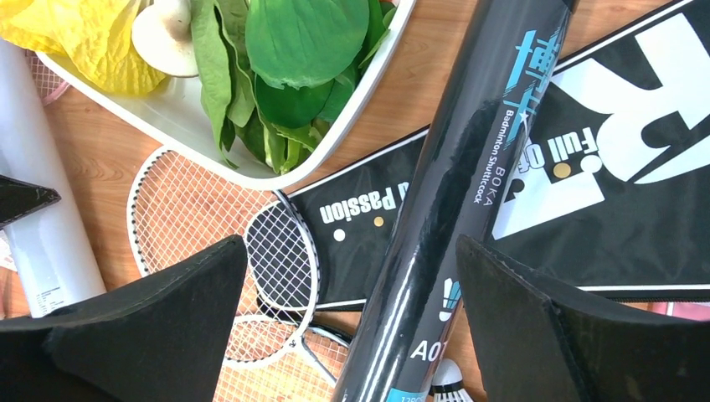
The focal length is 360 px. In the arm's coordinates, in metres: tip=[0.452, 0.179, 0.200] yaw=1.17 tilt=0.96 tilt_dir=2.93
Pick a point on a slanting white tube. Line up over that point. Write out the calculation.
Slanting white tube: at (50, 246)
Spot straight below the gripper: (391, 231)
Gap right in the image ≈ -0.359 m
Gap up in the image ≈ -0.016 m
Image right, in the arm's axes = (cos(yaw), sin(yaw)) = (cos(1.17), sin(1.17)) = (0.390, 0.921)
Image up, in the arm's axes = (-sin(yaw), cos(yaw)) = (-0.921, 0.390)
Move = gap right × image right + gap up × image up = -0.359 × (0.390, 0.921) + (-0.016) × (-0.921, 0.390) = (-0.125, -0.337) m
New position = tip + move = (0.452, 0.179) + (-0.125, -0.337) = (0.327, -0.158) m
Distance to move = √((-0.125)² + (-0.337)²) = 0.359 m
Lined up before moving (within 0.02 m)? 0.359 ≥ 0.02, so no
